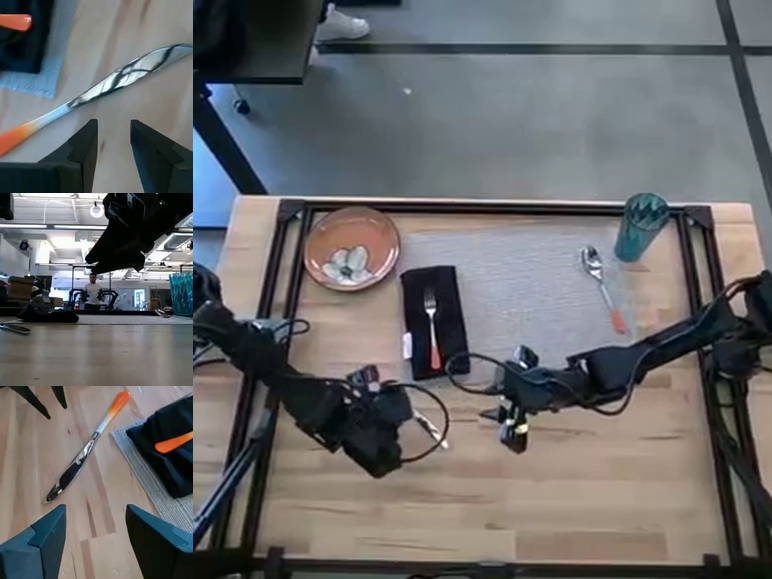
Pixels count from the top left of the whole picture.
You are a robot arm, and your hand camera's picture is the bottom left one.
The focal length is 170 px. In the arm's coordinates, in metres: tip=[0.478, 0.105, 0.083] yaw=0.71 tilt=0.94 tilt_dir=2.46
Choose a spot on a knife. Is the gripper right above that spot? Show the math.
Knife: at (82, 456)
Going straight down, the gripper lands at: (112, 544)
Gap right in the picture ~ -0.032 m
Gap up in the picture ~ 0.124 m
Picture right, in the arm's axes = (cos(yaw), sin(yaw)) = (cos(0.71), sin(0.71)) = (0.758, 0.652)
Picture up, in the arm's axes = (-sin(yaw), cos(yaw)) = (-0.652, 0.758)
Move = gap right * picture right + gap up * picture up = -0.032 * (0.758, 0.652) + 0.124 * (-0.652, 0.758) = (-0.105, 0.073) m
Target = tip + move = (0.478, 0.105) + (-0.105, 0.073) = (0.373, 0.178) m
Length of the move = sqrt((-0.105)**2 + 0.073**2) = 0.128 m
Lined up (within 0.02 m)? 0.128 >= 0.02, so no
